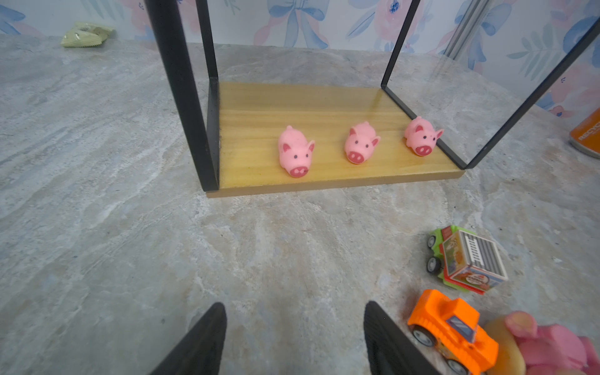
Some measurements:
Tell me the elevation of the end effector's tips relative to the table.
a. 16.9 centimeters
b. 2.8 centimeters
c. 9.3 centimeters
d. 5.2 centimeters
d
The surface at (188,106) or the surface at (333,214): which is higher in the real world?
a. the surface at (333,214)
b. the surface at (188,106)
b
